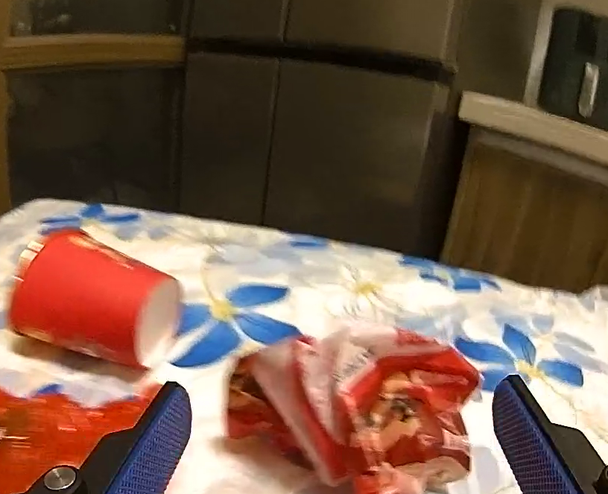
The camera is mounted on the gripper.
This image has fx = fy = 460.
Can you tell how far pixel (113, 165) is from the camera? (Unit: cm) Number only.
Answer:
114.6
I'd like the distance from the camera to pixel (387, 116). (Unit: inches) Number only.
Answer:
31.3
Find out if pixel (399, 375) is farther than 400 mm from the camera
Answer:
No
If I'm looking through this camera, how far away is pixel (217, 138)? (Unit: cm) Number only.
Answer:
108.9
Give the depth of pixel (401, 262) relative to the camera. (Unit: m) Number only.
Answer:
0.425
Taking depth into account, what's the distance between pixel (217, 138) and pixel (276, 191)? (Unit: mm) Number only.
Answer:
223
